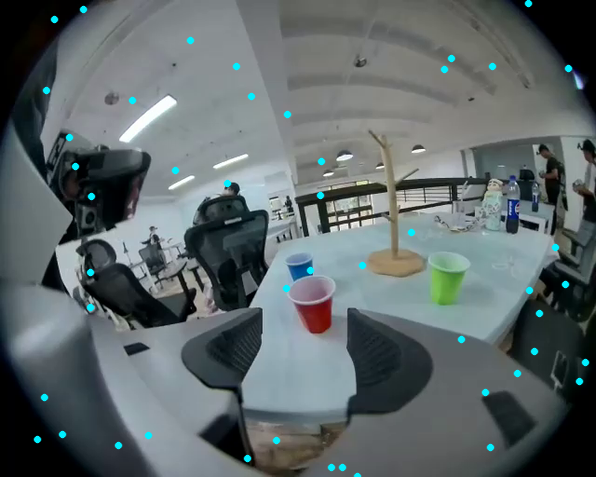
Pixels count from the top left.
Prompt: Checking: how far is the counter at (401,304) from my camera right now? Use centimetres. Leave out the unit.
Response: 22.4

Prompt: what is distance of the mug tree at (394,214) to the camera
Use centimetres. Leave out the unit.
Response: 33.4

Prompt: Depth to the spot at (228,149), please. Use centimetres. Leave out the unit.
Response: 414.6

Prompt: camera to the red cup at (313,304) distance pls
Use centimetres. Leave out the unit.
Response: 20.0

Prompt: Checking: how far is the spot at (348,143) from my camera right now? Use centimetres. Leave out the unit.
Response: 498.6

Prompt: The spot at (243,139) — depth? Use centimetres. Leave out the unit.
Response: 390.3

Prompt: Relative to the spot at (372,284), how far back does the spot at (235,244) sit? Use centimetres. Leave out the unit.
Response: 54.6

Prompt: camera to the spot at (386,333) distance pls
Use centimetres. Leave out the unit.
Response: 6.2

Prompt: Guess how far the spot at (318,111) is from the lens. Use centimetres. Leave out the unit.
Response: 328.9

